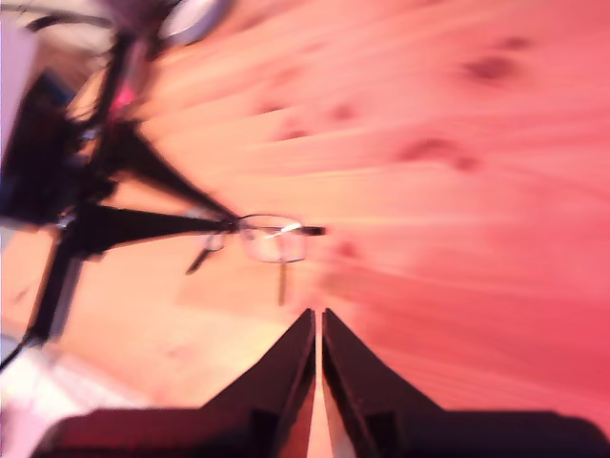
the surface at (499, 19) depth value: 0.350 m
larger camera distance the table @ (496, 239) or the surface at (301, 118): the surface at (301, 118)
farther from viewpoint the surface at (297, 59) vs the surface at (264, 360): the surface at (297, 59)
